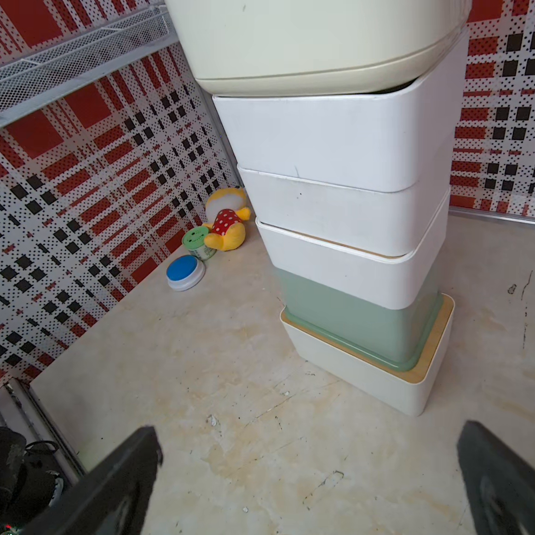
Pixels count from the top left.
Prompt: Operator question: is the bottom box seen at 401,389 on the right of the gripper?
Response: Yes

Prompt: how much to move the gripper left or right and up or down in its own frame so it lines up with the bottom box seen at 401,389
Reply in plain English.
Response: Move 4.6 in to the right and 7.6 in down.

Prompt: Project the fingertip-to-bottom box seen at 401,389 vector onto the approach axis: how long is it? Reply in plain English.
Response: Roughly 8.2 in ahead of the tips.

